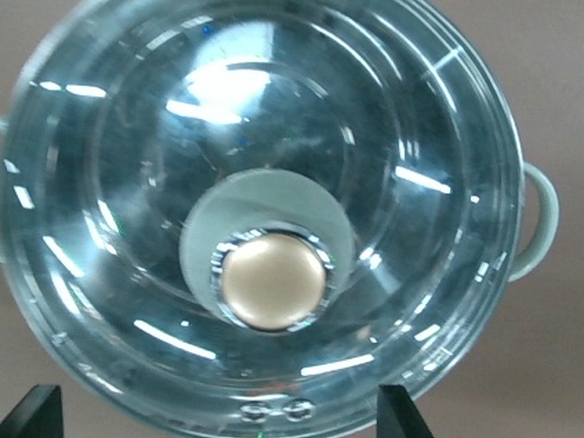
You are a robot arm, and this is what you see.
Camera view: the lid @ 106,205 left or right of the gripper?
That's left.
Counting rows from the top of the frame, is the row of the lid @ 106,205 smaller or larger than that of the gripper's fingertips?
The row number is smaller for the lid @ 106,205.
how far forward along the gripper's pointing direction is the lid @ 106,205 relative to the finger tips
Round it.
Around 14 centimeters forward.
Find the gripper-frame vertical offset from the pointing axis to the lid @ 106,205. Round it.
The gripper should go 4 centimeters up.
